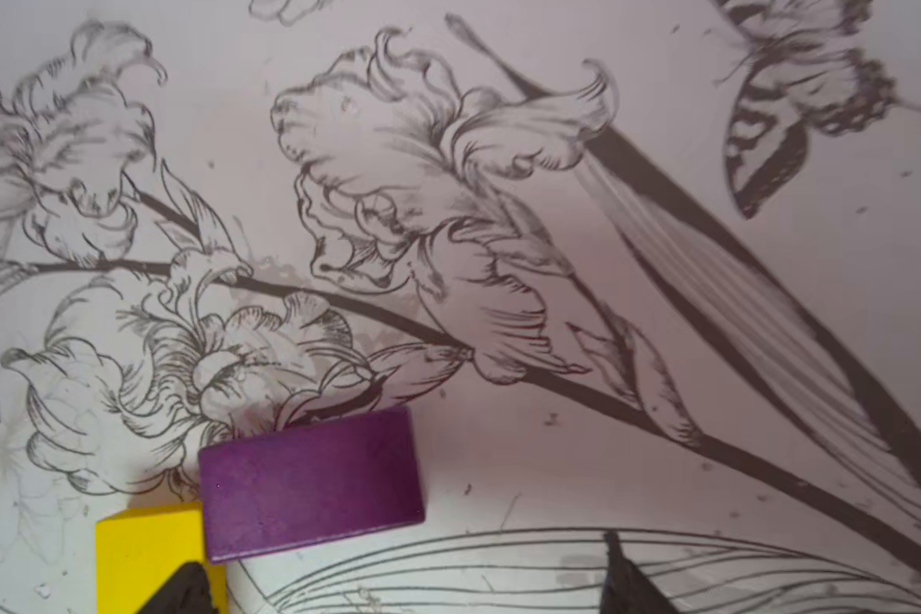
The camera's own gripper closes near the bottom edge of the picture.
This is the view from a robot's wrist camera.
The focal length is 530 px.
The gap between the jaw tips and the purple block at pixel (320, 482) is about 2.1 inches.
From the end effector fingertips to the yellow block at pixel (148, 541) it is 3.3 inches.
